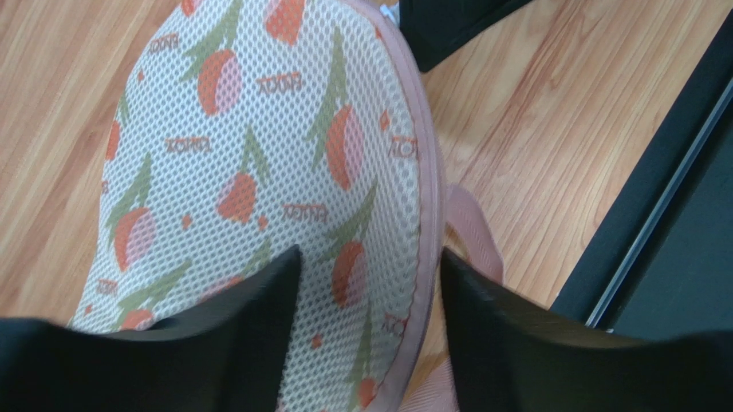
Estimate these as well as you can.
How far into the scene is the pink zipper edging at pixel [428, 198], counting from the camera?
[A] 65 millimetres [B] 108 millimetres
=> B
What distance separates the spot at [372, 91] from the camera?
[A] 200 millimetres [B] 124 millimetres
=> B
which is deeper the spot at [224, 28] or the spot at [666, 70]
[A] the spot at [224, 28] [B] the spot at [666, 70]
=> B
Please determine how far apart the pink zipper edging at pixel [428, 198] and the spot at [611, 121] are.
[A] 65 millimetres [B] 131 millimetres
=> B
